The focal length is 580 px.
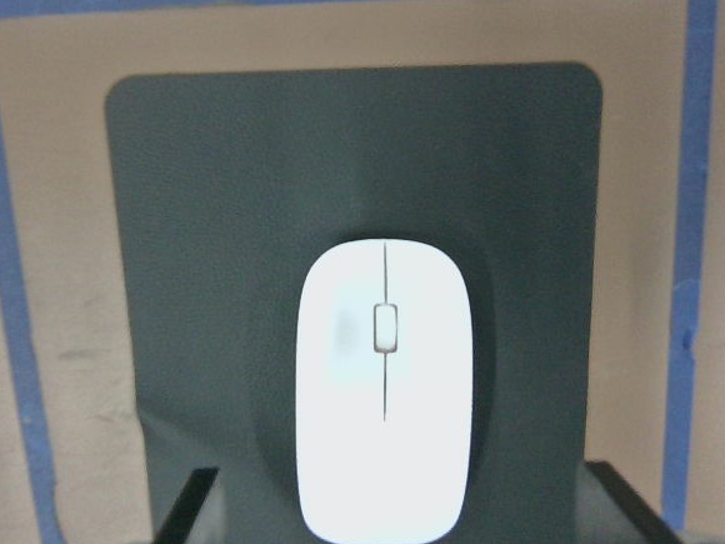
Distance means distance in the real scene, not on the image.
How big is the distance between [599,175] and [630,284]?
0.133 feet

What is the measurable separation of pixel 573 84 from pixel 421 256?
0.250 feet

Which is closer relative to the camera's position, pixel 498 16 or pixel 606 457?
pixel 498 16

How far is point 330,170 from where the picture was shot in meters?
0.196

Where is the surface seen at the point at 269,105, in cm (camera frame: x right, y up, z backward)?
(-3.1, 5.5, -19.2)

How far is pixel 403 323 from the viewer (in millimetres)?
186

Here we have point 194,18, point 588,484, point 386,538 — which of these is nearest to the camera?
point 588,484

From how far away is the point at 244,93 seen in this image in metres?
0.191

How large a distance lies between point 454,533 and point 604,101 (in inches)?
6.56

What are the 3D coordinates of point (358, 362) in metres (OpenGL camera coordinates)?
(-0.001, -0.029, -0.187)

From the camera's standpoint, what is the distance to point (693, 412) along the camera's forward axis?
21.7 cm

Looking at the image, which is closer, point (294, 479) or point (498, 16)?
point (498, 16)

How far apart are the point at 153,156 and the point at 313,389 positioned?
9.4cm

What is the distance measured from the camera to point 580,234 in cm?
20.2

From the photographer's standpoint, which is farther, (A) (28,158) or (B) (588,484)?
(A) (28,158)

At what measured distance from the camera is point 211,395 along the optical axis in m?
0.212

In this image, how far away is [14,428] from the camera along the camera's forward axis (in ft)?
0.700

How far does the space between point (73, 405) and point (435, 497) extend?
5.30 inches

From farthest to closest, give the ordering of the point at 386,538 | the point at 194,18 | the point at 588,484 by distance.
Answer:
1. the point at 386,538
2. the point at 194,18
3. the point at 588,484

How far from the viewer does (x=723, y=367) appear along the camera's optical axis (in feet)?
0.701

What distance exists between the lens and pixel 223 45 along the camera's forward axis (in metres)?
0.188

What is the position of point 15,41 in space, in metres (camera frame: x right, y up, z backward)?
(-0.113, 0.075, -0.186)

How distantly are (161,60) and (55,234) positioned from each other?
0.229ft
